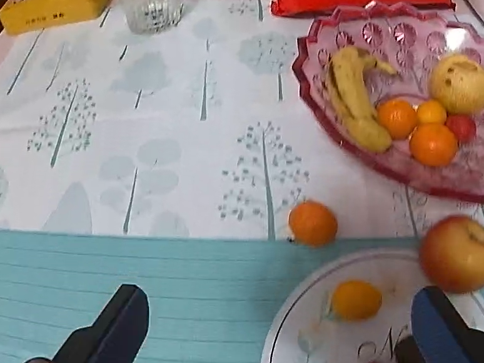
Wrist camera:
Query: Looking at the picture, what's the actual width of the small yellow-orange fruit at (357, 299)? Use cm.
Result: 4.1 centimetres
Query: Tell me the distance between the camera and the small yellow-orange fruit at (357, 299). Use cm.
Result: 26.9 centimetres
